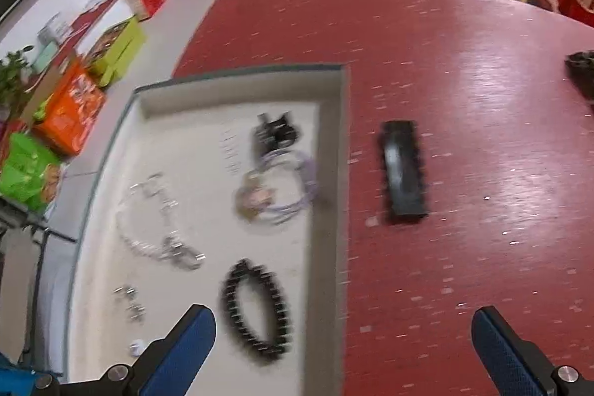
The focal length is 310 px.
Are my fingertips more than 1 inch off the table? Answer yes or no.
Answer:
Yes
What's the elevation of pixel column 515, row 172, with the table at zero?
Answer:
0 inches
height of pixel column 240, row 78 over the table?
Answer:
1 inch
